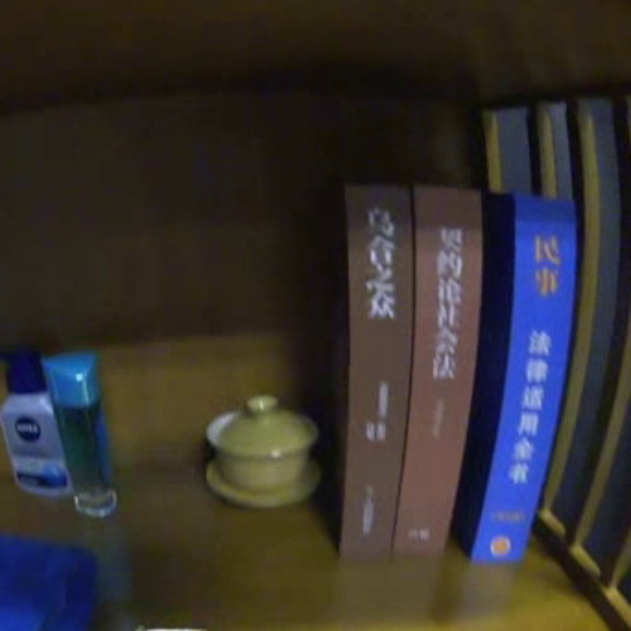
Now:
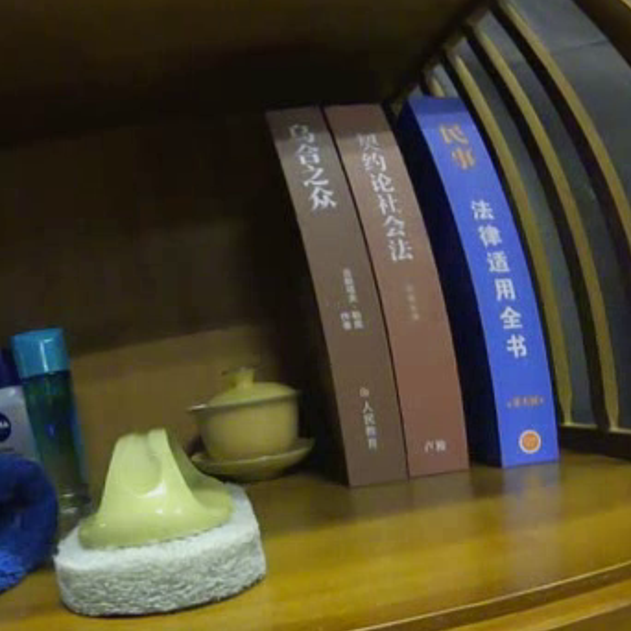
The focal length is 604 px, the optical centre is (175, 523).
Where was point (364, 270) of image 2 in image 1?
[401, 383]
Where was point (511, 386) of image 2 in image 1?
[501, 503]
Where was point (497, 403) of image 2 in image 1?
[483, 514]
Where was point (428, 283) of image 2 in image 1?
[460, 402]
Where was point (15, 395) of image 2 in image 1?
[45, 406]
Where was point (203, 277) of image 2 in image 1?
[241, 276]
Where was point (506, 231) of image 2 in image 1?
[555, 364]
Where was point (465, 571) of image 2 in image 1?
out of view
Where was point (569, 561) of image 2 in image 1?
out of view
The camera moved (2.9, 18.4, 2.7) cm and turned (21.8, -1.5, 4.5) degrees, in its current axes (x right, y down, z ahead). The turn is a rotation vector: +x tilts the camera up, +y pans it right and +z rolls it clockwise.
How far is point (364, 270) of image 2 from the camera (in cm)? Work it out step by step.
In image 1: (401, 383)
Lens distortion: too large to triangulate
Depth ~ 29.5 cm
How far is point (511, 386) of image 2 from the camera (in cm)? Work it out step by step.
In image 1: (501, 503)
Lens distortion: too large to triangulate
Depth ~ 29.2 cm
